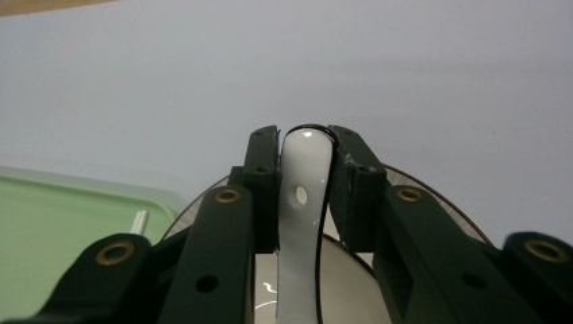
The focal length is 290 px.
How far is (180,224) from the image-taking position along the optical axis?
0.539ft

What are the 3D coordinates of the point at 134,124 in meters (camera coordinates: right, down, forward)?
(-0.131, -0.032, 0.253)

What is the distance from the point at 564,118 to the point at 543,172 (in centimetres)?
3.4

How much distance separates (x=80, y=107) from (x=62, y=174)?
7.4 cm

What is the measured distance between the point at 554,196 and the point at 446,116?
0.07 m

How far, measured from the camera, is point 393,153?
0.17 metres

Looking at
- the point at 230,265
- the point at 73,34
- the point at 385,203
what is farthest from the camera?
the point at 73,34

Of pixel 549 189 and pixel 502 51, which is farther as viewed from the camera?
pixel 502 51

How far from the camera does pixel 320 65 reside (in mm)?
218

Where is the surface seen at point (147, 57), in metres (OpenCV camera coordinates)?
(-0.136, -0.103, 0.288)

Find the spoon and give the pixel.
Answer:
(300, 228)

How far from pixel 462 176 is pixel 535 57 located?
0.09m

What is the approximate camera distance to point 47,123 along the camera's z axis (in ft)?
0.96

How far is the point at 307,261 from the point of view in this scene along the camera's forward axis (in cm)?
9.1

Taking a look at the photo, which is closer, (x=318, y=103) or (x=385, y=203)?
(x=385, y=203)

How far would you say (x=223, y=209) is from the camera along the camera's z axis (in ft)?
0.22

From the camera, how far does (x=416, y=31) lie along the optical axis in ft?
0.67

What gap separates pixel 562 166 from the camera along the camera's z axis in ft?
0.48
